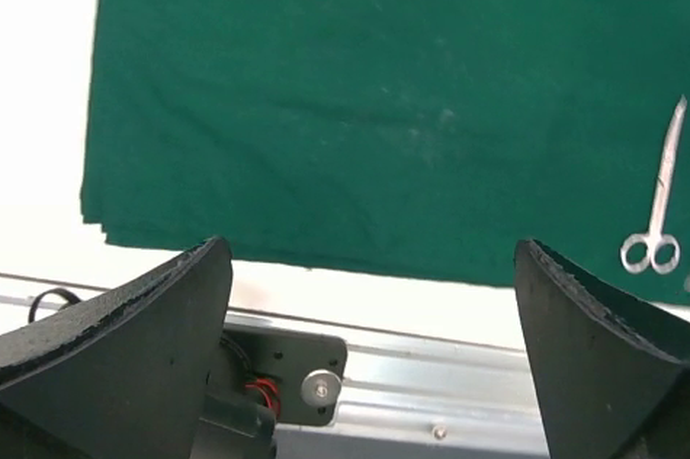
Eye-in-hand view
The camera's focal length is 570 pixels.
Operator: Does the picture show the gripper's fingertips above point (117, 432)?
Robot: Yes.
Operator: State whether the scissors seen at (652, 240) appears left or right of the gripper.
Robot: Right!
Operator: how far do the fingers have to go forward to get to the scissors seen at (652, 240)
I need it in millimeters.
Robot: Around 168 mm to go.
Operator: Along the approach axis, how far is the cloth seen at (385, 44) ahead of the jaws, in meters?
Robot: Something like 0.228 m.
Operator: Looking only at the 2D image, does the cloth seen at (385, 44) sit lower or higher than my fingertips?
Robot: In the 2D image, the cloth seen at (385, 44) appears higher than the fingertips.
